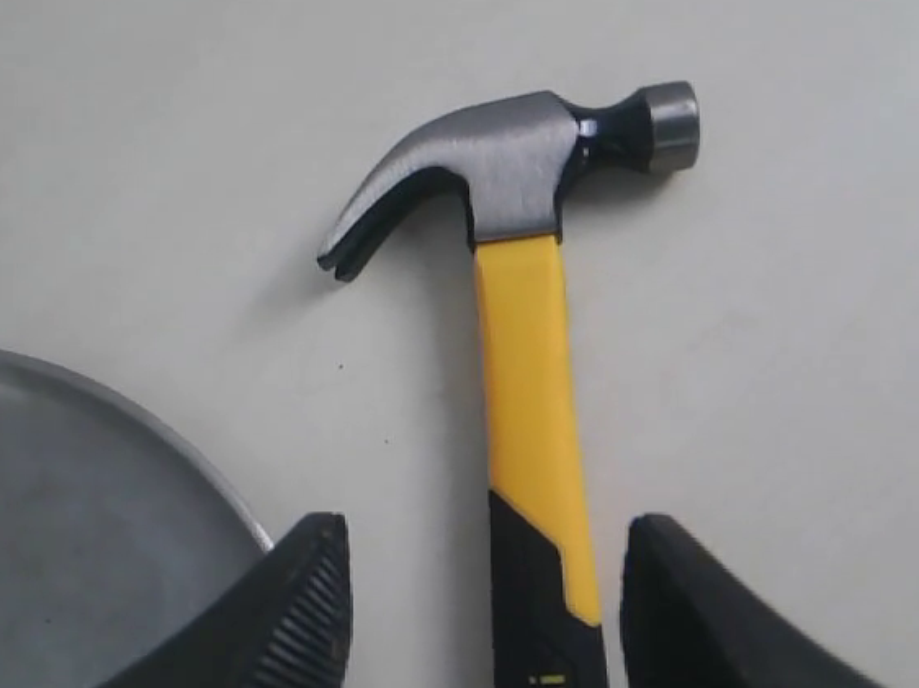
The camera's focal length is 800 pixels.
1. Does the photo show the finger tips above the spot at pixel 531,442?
No.
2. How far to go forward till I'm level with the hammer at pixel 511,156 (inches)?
4.8 inches.
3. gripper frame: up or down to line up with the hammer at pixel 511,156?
Up.
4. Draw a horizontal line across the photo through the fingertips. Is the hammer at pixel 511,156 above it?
Yes.
